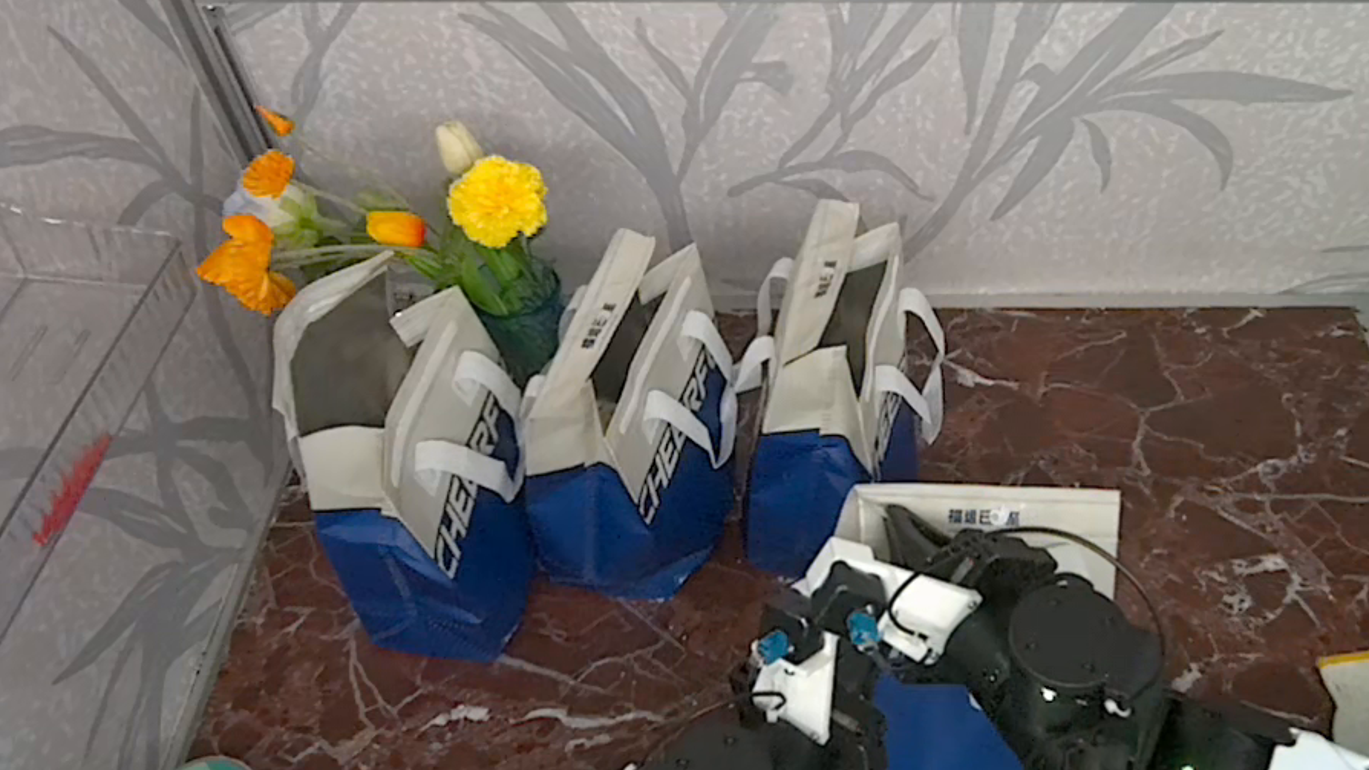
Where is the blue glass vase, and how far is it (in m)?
(521, 297), 0.996 m
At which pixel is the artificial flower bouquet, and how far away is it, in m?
(277, 233), 0.928 m
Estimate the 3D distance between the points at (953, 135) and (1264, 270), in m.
0.406
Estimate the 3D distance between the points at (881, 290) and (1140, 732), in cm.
43.6
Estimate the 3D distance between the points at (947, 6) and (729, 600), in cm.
56.6
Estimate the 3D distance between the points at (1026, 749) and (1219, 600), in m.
0.487
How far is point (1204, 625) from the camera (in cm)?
98.4
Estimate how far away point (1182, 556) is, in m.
1.032
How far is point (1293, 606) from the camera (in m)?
1.000
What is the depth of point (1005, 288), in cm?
126.3
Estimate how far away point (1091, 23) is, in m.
1.028
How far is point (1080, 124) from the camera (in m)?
1.112
